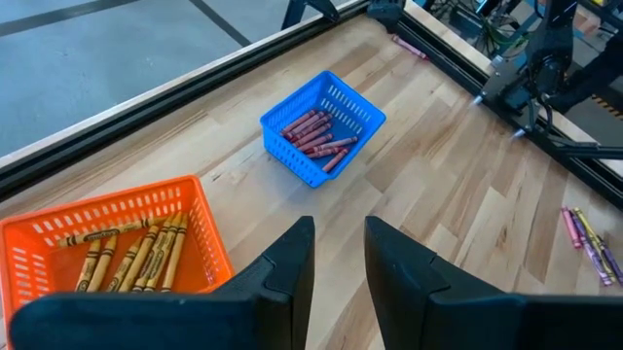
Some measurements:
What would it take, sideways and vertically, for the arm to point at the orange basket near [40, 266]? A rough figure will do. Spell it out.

Twenty-four centimetres left and eleven centimetres down

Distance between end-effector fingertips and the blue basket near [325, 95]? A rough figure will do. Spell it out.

Thirty-nine centimetres

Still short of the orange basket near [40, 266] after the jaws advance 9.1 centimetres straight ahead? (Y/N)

Y

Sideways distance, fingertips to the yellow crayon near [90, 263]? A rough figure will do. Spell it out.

Twenty-one centimetres left

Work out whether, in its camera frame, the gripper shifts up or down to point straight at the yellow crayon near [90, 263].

Down

